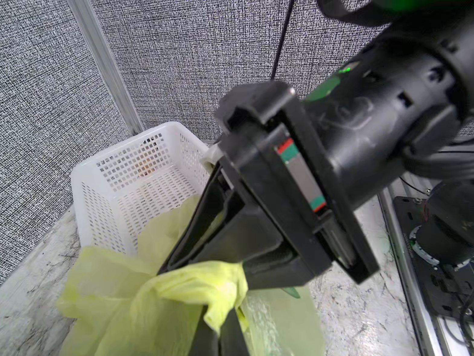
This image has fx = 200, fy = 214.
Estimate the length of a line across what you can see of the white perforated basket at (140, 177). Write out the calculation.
True size: about 27.9 cm
Opposite edges: (79, 235), (189, 131)
Apparent size = sqrt((189 - 79)^2 + (235 - 131)^2) = 151 px
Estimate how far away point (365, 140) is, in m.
0.077
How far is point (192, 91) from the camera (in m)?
0.585
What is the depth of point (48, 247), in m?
0.427
